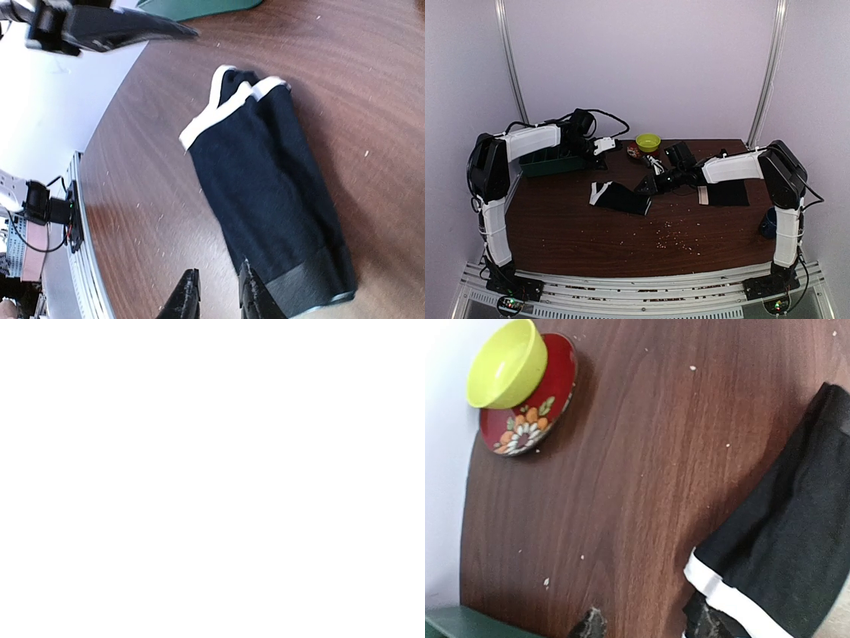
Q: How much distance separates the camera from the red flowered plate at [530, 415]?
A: 26.4 centimetres, roughly.
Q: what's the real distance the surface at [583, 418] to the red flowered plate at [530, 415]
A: It comes to 6.9 centimetres.
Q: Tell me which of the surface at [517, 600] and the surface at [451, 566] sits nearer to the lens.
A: The surface at [517, 600].
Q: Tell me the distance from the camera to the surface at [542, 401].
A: 26.1 centimetres.
